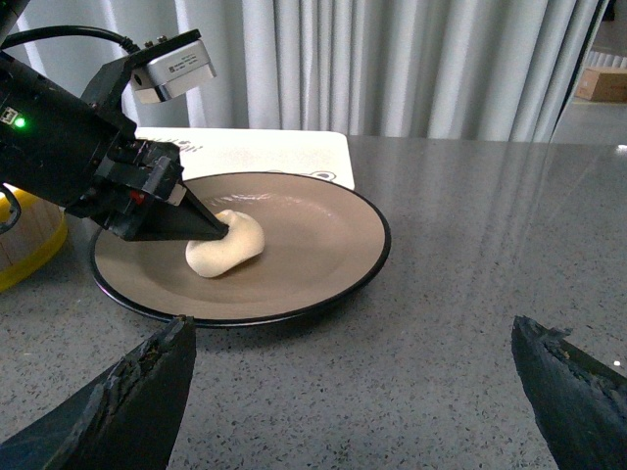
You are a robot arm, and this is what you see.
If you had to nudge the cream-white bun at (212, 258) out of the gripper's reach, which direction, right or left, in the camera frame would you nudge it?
Left.

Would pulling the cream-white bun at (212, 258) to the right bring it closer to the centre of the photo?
Yes.

